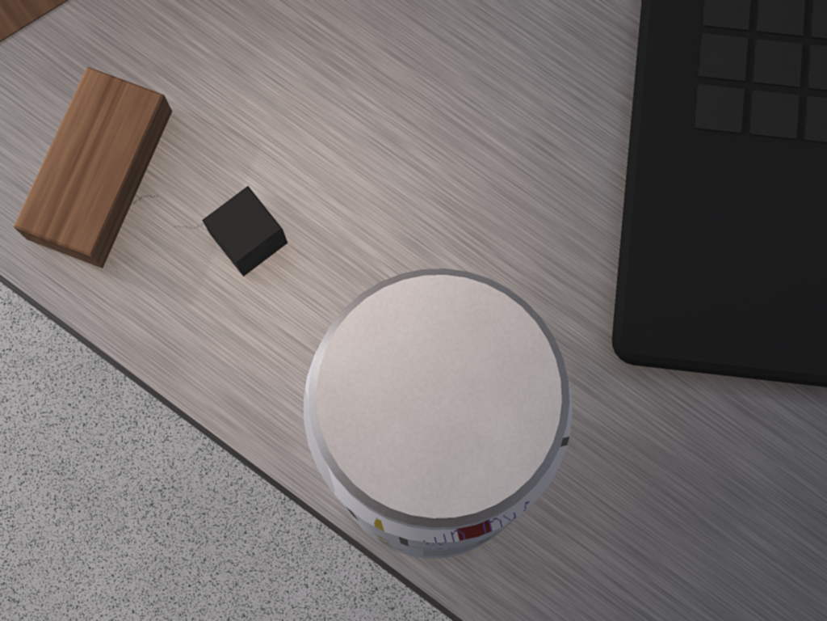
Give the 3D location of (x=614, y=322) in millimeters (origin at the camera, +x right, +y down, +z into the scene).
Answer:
(68, 4, 469)

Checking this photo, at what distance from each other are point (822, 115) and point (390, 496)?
0.808 ft

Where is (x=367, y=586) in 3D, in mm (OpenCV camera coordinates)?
(-39, 234, 1170)

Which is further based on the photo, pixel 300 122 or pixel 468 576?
pixel 300 122

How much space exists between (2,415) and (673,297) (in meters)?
0.87

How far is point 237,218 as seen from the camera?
46.2 cm

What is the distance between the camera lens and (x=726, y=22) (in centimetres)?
48.2

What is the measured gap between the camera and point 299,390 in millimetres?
469

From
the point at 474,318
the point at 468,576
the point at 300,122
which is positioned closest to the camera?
the point at 474,318

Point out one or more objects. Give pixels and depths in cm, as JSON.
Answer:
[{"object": "block", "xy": [94, 167], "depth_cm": 46.7}, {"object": "cube", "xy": [245, 230], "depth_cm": 46.1}]

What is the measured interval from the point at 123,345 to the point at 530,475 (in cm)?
20.6

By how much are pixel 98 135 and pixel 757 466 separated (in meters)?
0.25

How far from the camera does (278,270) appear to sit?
18.81 inches

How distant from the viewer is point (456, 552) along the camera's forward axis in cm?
42.0

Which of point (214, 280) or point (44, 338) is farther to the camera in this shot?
point (44, 338)

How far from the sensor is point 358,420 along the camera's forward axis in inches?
12.35

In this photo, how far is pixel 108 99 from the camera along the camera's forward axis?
18.58 inches

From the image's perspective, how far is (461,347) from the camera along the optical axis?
1.040ft
